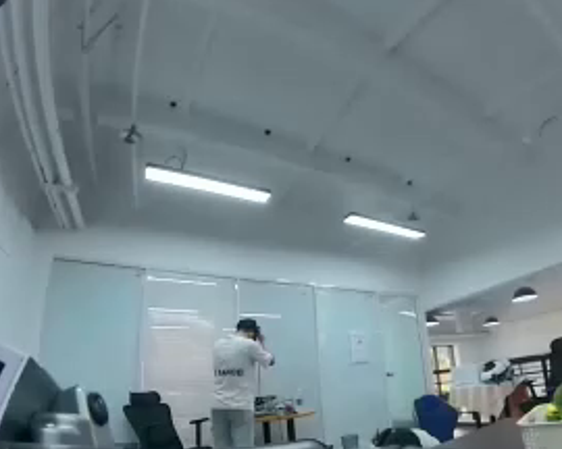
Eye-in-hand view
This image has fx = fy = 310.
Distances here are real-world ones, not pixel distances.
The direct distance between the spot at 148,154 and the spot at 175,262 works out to 1.31 m.
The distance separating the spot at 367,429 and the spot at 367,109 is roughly 4.12 m.
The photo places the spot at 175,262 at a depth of 3.99 m.
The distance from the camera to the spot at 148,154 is 3.95 m.
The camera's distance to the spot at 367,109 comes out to 3.28 m.
